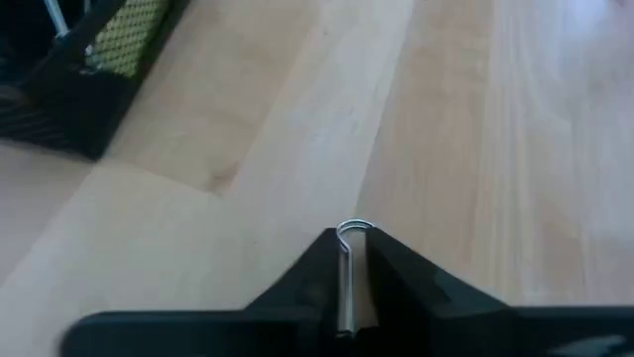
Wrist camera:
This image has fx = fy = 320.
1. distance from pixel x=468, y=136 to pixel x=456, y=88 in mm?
28 mm
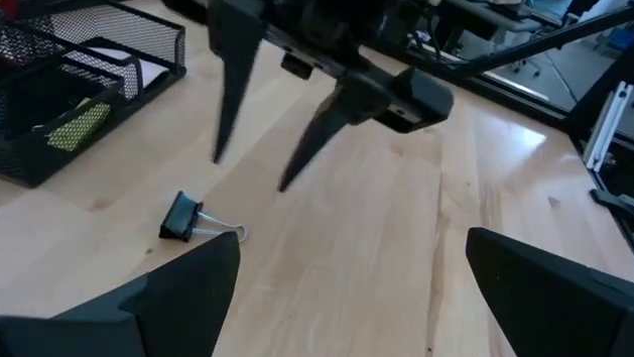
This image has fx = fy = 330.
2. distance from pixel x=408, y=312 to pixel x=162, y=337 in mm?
198 mm
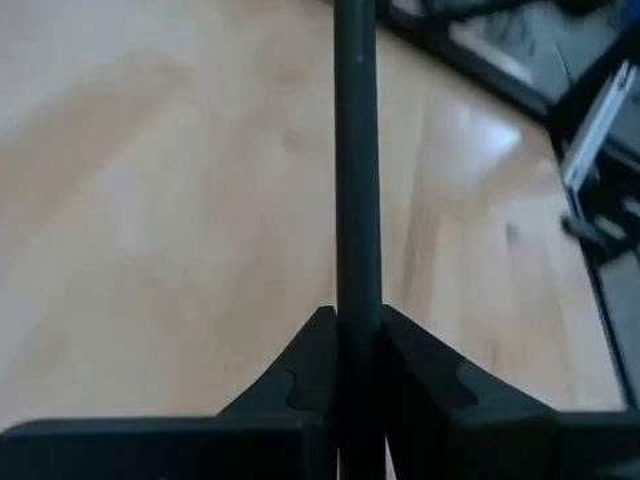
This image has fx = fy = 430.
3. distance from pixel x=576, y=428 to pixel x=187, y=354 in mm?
179 mm
